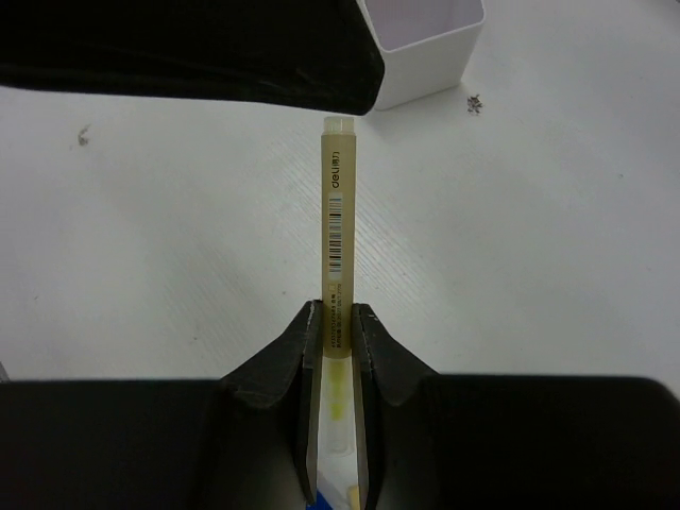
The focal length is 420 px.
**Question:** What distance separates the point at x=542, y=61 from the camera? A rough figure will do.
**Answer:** 0.40 meters, roughly.

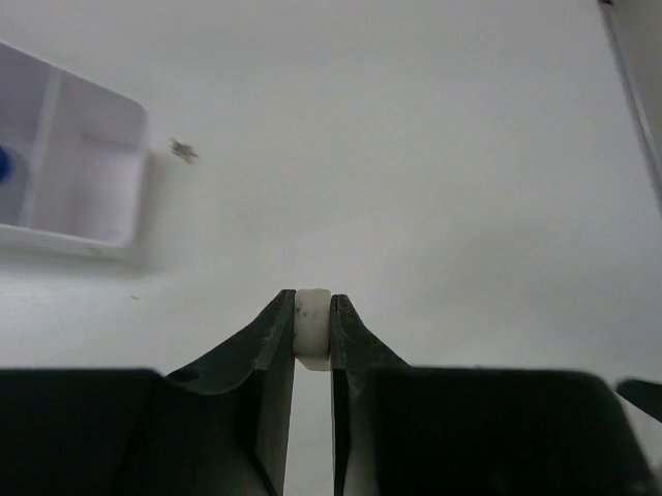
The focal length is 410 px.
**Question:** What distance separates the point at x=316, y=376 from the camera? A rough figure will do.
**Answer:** 0.34 meters, roughly.

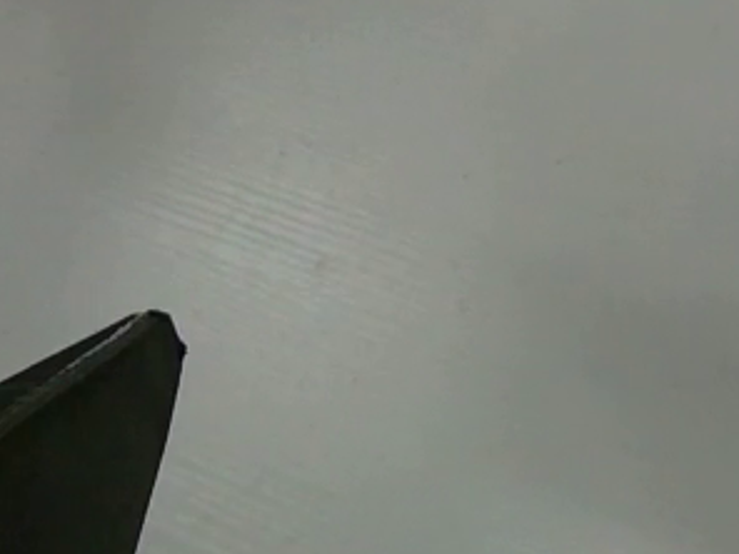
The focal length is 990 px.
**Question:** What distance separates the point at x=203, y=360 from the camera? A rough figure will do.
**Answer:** 0.35 meters, roughly.

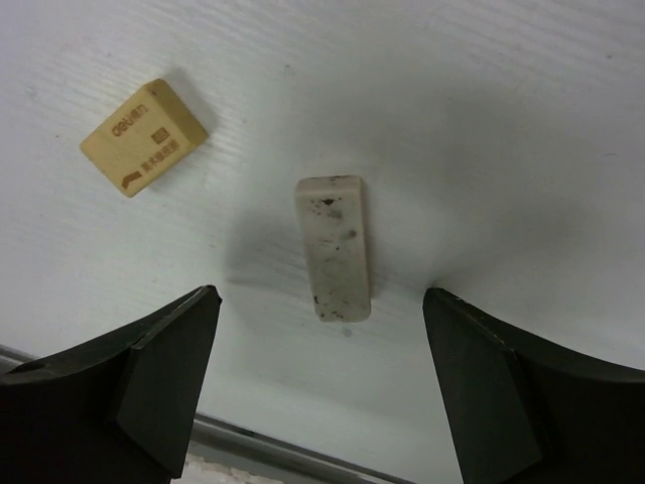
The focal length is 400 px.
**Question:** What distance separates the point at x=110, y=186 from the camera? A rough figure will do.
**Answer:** 0.14 meters, roughly.

